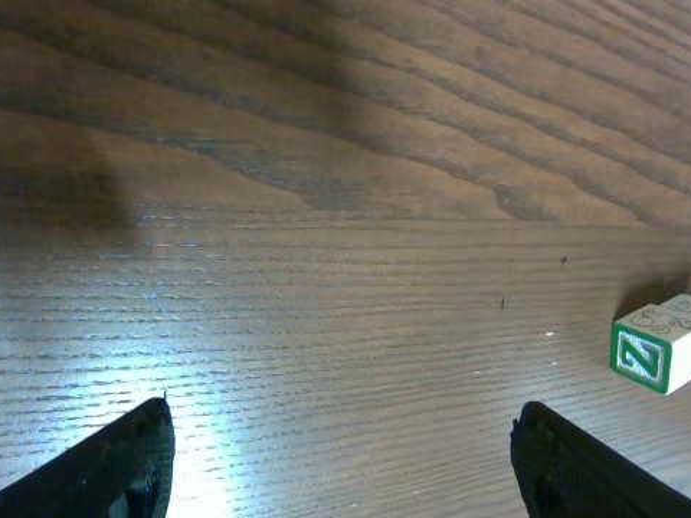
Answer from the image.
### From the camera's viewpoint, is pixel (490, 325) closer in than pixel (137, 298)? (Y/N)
N.

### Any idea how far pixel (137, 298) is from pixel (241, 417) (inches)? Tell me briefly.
The 3D distance between pixel (137, 298) and pixel (241, 417) comes to 2 in.

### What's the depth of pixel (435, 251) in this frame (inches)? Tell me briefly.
From where the picture was taken, pixel (435, 251) is about 7 in away.

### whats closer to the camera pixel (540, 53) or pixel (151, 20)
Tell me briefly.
In the depth comparison of pixel (540, 53) and pixel (151, 20), the closer one is pixel (151, 20).

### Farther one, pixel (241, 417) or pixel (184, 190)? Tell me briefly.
Between pixel (241, 417) and pixel (184, 190), the one lying at greater depth is pixel (241, 417).

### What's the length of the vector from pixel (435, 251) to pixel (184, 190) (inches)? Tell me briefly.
The estimated distance from pixel (184, 190) to pixel (435, 251) is 4 in.

